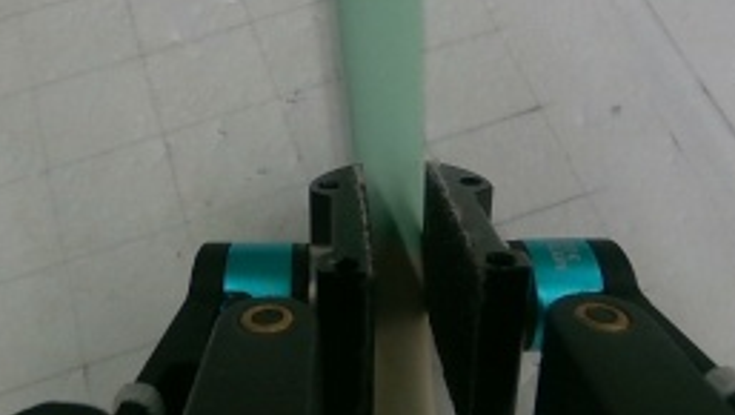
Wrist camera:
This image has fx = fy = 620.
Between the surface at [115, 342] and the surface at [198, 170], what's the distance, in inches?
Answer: 1.3 inches
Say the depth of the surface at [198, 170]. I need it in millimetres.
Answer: 116 millimetres
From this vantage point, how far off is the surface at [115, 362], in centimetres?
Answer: 10.3 centimetres
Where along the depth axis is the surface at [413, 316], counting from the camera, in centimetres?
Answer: 9.4 centimetres
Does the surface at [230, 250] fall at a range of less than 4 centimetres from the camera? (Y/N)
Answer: N
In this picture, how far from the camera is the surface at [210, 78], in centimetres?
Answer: 12.3 centimetres
